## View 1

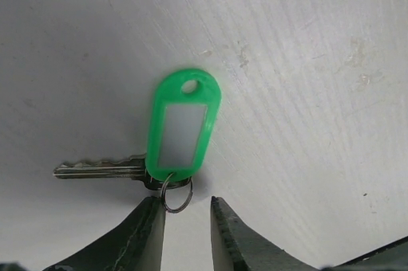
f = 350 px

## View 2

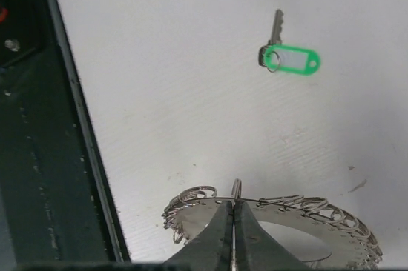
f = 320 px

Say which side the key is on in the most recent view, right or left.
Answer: right
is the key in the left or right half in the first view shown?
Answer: left
